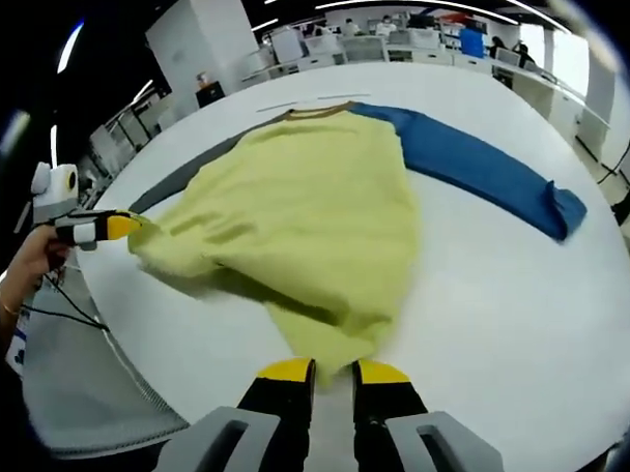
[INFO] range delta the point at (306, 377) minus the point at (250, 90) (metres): -0.81
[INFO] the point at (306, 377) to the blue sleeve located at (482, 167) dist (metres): 0.25
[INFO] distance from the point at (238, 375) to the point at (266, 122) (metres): 0.44
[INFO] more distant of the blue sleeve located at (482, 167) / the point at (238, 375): blue sleeve located at (482, 167)
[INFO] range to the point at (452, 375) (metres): 0.09
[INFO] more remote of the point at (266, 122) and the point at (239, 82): point at (239, 82)
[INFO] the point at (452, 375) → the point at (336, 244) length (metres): 0.11
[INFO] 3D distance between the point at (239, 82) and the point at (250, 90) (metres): 2.01
